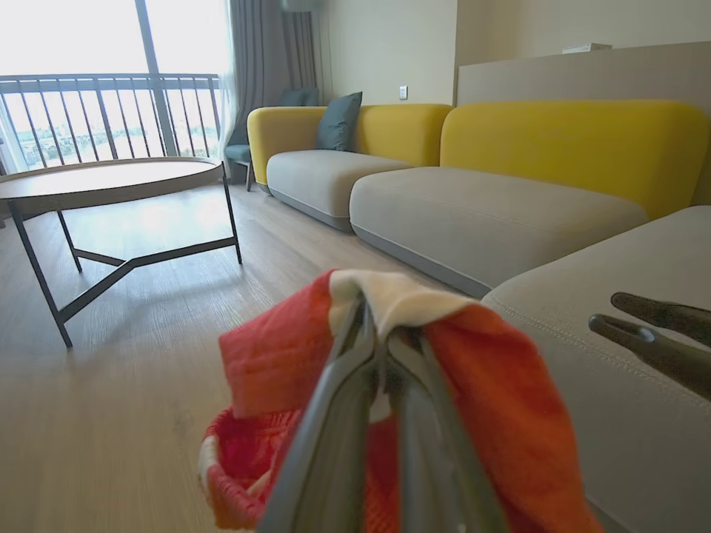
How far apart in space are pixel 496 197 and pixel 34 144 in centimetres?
327.4

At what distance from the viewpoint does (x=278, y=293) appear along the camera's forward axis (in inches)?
54.28

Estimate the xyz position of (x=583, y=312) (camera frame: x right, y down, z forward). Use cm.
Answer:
(33.6, 6.9, 50.2)

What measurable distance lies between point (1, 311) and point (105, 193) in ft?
2.595

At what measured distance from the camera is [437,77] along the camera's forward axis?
7.013ft

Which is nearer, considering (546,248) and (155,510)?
(155,510)

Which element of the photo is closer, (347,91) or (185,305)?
(185,305)

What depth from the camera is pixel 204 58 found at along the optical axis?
303.8 centimetres

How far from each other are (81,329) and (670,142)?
6.505ft

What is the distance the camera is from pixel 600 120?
116.6 centimetres

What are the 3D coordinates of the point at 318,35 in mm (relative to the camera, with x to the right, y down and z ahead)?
(-326, -2033, 3141)

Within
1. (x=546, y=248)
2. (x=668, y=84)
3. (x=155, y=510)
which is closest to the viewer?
(x=155, y=510)

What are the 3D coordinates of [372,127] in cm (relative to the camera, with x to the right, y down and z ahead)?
(10.9, -89.4, 229.5)

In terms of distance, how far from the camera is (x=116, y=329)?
123.5cm

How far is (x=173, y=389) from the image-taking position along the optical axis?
0.963 m

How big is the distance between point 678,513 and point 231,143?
11.434ft

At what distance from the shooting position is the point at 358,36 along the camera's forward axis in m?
2.673

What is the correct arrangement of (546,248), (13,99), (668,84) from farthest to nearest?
(13,99)
(668,84)
(546,248)

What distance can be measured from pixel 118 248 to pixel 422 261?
150.6 cm

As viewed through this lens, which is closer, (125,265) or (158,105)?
(125,265)

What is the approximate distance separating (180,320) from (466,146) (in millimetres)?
1423

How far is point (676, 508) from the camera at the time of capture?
1.262 ft

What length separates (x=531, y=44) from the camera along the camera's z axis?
5.981 ft
